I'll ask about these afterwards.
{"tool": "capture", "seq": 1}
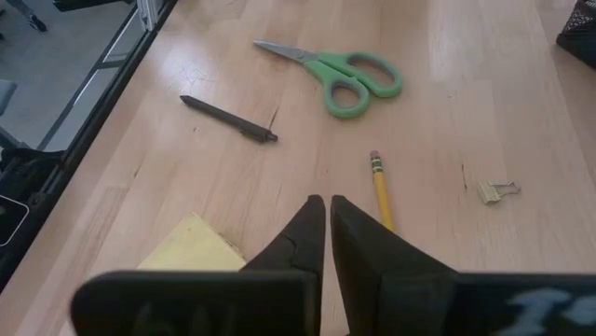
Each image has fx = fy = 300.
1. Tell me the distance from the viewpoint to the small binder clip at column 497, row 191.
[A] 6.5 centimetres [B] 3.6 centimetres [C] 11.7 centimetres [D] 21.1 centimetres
D
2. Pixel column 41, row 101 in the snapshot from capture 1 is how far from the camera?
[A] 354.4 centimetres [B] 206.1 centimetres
B
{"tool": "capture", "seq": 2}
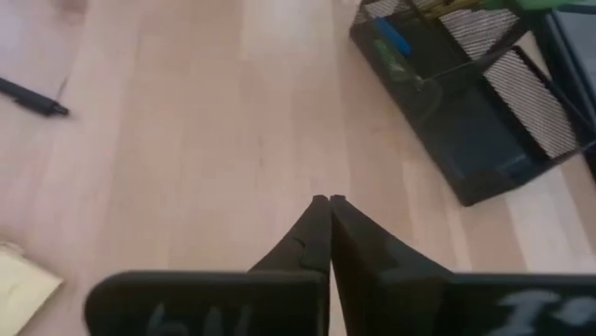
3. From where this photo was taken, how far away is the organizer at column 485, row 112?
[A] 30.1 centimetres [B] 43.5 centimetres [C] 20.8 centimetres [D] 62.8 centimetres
A
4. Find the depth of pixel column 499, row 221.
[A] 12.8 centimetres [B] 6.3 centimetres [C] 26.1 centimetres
C
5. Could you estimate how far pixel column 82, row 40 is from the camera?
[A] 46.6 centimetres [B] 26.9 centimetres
B
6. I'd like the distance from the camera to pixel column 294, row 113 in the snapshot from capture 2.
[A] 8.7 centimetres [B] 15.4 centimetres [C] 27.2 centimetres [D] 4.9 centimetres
C
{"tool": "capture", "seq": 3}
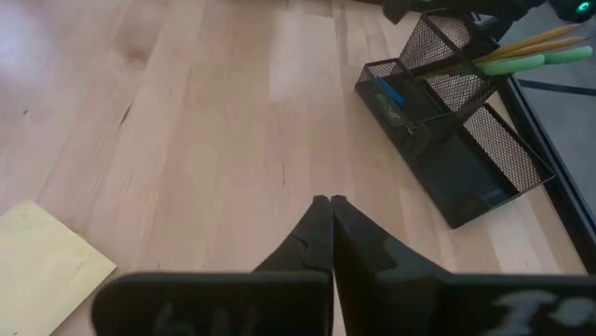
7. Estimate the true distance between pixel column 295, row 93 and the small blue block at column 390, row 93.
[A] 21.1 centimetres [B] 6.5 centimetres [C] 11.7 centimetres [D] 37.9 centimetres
C
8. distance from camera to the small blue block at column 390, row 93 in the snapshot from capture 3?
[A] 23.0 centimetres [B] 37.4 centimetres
B
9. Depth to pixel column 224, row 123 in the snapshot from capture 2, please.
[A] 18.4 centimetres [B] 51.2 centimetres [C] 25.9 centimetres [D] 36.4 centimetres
C
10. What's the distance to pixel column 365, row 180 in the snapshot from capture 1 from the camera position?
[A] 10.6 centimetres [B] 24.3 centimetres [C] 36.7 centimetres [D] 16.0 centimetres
B
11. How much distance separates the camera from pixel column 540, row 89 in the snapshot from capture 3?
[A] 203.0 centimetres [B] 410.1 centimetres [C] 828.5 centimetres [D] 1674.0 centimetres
A
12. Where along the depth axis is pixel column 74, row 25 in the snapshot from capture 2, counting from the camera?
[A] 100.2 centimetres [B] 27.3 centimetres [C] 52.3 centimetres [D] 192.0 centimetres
B
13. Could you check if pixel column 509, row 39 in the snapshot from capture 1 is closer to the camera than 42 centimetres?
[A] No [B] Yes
B
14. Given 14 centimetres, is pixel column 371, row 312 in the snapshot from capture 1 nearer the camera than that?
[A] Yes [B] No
A
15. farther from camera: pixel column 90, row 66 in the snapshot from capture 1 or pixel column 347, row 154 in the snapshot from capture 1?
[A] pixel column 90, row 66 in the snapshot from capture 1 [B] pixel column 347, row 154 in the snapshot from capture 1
A
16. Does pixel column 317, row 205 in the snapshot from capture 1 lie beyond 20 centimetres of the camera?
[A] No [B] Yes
A
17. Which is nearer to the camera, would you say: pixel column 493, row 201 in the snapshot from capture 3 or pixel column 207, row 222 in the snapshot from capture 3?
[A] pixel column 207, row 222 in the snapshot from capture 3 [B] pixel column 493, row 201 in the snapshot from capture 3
A
